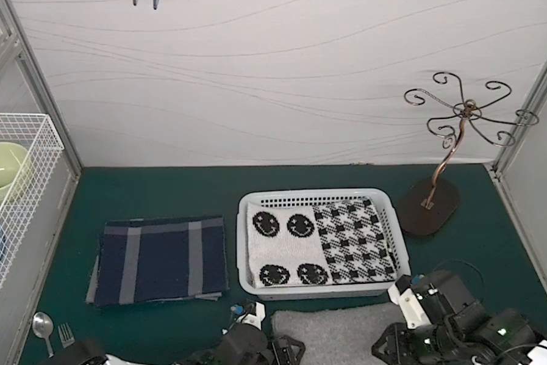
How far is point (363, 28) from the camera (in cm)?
96.6
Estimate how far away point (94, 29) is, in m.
0.950
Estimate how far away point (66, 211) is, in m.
1.168
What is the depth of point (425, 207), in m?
1.124
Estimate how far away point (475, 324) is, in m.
0.602
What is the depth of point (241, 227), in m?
0.973
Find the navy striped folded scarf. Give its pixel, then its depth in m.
(137, 260), 1.013 m
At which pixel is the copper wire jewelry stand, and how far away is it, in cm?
(427, 207), 112.4 cm
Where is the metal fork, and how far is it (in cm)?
(66, 336), 91.9 cm
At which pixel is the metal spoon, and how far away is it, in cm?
(42, 323), 91.9 cm
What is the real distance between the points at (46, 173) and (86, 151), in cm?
47.1
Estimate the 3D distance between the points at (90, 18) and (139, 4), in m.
0.249
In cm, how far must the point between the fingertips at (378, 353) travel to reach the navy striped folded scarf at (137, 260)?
56.2
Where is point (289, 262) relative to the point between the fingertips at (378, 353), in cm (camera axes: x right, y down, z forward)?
-15.0, -14.1, 14.2
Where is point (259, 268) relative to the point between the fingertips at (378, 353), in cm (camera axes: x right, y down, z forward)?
-21.3, -13.2, 11.5
